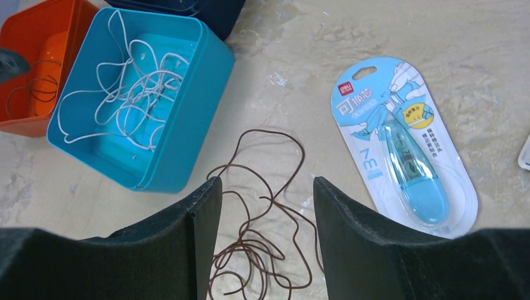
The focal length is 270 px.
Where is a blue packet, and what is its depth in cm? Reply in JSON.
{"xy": [400, 144], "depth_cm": 21.2}
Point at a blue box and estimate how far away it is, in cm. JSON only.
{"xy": [188, 147], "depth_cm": 29.0}
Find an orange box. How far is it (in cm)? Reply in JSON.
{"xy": [25, 125], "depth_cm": 37.5}
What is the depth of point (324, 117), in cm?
26.0
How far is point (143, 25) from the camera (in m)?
0.350
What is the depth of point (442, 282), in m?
0.044
